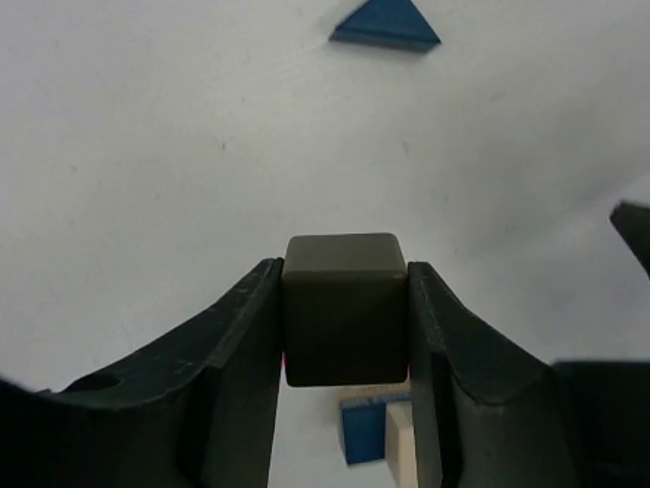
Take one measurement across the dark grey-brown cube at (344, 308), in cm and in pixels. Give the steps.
Physical span ≈ 3.7 cm
Opposite edges: (342, 235), (348, 385)
Span in pixels = √((348 − 342)² + (385 − 235)²) = 150 px
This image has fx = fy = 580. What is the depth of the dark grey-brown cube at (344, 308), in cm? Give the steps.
Distance from the camera = focal length × physical span ÷ span in pixels = 580 × 3.7 ÷ 150 = 14.3 cm
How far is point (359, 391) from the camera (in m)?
0.336
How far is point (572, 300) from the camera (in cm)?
36.2
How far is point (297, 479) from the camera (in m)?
0.334
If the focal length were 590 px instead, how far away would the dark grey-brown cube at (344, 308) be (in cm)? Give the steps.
Distance from the camera = focal length × physical span ÷ span in pixels = 590 × 3.7 ÷ 150 = 14.6 cm
